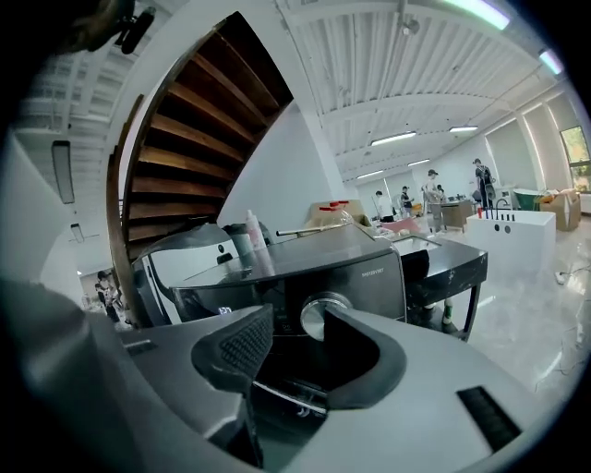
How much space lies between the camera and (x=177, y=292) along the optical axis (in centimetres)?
28.5

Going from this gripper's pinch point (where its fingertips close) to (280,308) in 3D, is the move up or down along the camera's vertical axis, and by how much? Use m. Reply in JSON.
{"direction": "down", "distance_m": 0.047}

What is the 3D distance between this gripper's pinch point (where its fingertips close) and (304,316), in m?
0.070

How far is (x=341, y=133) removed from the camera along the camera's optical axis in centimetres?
251.6

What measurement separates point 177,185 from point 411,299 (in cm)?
205.2

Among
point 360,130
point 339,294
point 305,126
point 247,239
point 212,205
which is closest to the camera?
point 339,294

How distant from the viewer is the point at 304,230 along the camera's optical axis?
0.998 metres

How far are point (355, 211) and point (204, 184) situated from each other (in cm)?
178.9

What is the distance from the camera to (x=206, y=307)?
0.239 m

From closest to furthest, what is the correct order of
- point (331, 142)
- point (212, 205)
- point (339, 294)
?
point (339, 294) < point (212, 205) < point (331, 142)

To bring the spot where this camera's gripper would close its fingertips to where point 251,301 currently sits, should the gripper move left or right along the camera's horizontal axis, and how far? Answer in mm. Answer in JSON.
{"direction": "left", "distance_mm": 64}

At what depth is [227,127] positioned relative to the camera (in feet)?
3.632

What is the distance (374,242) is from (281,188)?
1611 mm

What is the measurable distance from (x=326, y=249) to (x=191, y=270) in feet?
2.162

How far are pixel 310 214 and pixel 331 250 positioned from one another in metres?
1.370

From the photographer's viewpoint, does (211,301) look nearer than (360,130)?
Yes

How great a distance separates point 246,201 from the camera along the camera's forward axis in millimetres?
1769

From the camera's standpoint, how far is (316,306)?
156 millimetres

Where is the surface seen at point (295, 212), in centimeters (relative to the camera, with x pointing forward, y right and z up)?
(167.4, -2.5, 30.2)

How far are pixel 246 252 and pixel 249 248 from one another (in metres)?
0.049

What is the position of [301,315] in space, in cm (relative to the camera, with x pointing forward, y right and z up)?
(16.2, 0.4, -9.7)

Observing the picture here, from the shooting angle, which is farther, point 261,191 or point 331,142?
point 331,142

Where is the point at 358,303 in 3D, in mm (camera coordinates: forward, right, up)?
(158, 76, -82)

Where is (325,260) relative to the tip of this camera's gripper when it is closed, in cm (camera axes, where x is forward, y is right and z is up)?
(8.3, 4.5, 2.1)

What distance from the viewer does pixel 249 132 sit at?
145.1 cm

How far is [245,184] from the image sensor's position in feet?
5.663

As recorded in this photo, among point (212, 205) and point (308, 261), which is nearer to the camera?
point (308, 261)
